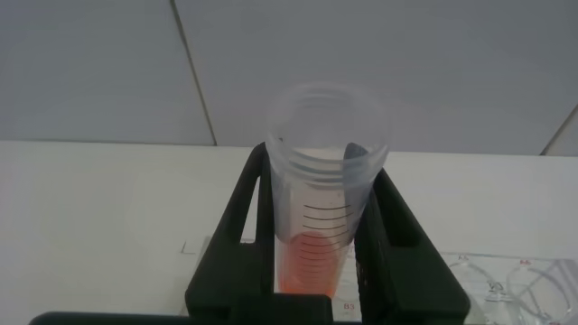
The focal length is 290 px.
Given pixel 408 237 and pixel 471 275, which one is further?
pixel 471 275

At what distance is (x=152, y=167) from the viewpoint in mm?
374

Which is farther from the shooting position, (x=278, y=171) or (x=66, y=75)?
(x=66, y=75)

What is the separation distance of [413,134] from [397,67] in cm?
9.1

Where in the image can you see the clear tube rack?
(506, 280)

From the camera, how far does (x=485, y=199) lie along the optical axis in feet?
1.018

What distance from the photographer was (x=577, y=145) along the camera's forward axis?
0.333 meters

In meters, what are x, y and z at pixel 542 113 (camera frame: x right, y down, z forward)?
(0.274, -0.056, 0.311)

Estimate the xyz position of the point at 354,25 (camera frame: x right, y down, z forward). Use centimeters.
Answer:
(6.3, -13.0, 27.1)

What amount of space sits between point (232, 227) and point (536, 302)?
0.925 feet

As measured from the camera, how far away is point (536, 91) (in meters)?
0.295

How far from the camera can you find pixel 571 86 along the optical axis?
0.287m

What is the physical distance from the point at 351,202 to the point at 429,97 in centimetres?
26.9

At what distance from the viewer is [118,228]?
1.012 ft

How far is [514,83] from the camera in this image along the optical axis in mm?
292

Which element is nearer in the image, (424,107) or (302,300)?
(302,300)

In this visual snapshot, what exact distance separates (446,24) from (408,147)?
147mm

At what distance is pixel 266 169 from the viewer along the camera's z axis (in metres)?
0.109
